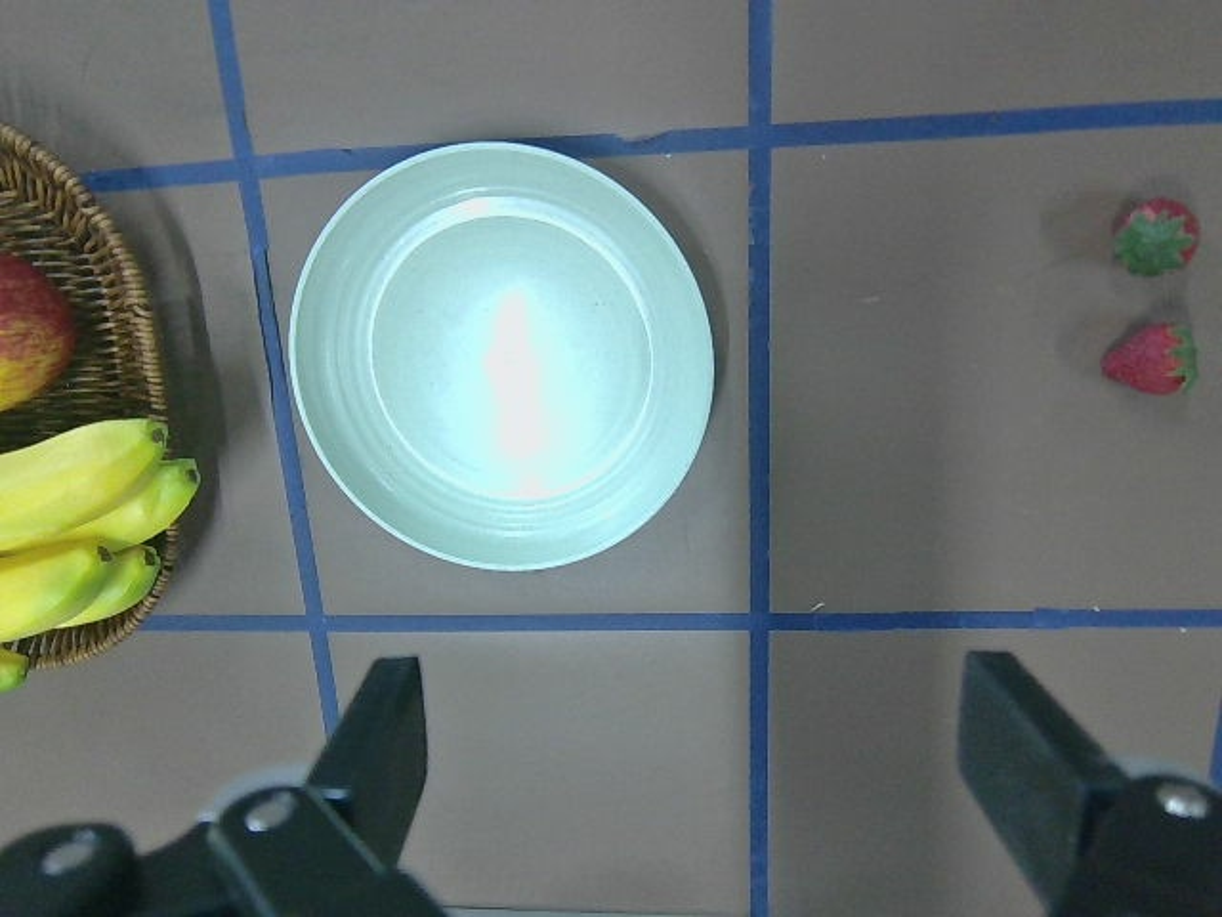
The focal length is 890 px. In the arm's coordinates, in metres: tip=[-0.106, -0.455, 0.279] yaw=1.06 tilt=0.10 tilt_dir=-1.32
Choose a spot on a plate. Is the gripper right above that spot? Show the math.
Plate: at (503, 342)
Going straight down, the gripper lands at: (703, 389)
Offset right in the image ~ -0.096 m
Offset up in the image ~ 0.020 m
Image right, in the arm's axes = (cos(yaw), sin(yaw)) = (cos(1.06), sin(1.06)) = (0.489, 0.872)
Image up, in the arm's axes = (-sin(yaw), cos(yaw)) = (-0.872, 0.489)
Move = offset right * image right + offset up * image up = -0.096 * (0.489, 0.872) + 0.020 * (-0.872, 0.489) = (-0.064, -0.074) m
Goal = tip + move = (-0.106, -0.455) + (-0.064, -0.074) = (-0.170, -0.529) m
Distance to move = sqrt((-0.064)**2 + (-0.074)**2) = 0.098 m
Lined up (within 0.02 m)? 0.098 >= 0.02, so no
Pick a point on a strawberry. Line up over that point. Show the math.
Strawberry: at (1152, 362)
Going straight down, the gripper lands at: (703, 389)
Offset right in the image ~ 0.191 m
Offset up in the image ~ 0.012 m
Image right, in the arm's axes = (cos(yaw), sin(yaw)) = (cos(1.06), sin(1.06)) = (0.489, 0.872)
Image up, in the arm's axes = (-sin(yaw), cos(yaw)) = (-0.872, 0.489)
Move = offset right * image right + offset up * image up = 0.191 * (0.489, 0.872) + 0.012 * (-0.872, 0.489) = (0.083, 0.172) m
Goal = tip + move = (-0.106, -0.455) + (0.083, 0.172) = (-0.023, -0.283) m
Distance to move = sqrt(0.083**2 + 0.172**2) = 0.191 m
Lined up already (within 0.02 m)? 0.191 >= 0.02, so no
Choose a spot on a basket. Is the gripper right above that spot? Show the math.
Basket: at (52, 220)
Going straight down, the gripper lands at: (703, 389)
Offset right in the image ~ -0.310 m
Offset up in the image ~ 0.081 m
Image right, in the arm's axes = (cos(yaw), sin(yaw)) = (cos(1.06), sin(1.06)) = (0.489, 0.872)
Image up, in the arm's axes = (-sin(yaw), cos(yaw)) = (-0.872, 0.489)
Move = offset right * image right + offset up * image up = -0.310 * (0.489, 0.872) + 0.081 * (-0.872, 0.489) = (-0.222, -0.231) m
Goal = tip + move = (-0.106, -0.455) + (-0.222, -0.231) = (-0.328, -0.686) m
Distance to move = sqrt((-0.222)**2 + (-0.231)**2) = 0.320 m
Lined up (within 0.02 m)? 0.320 >= 0.02, so no
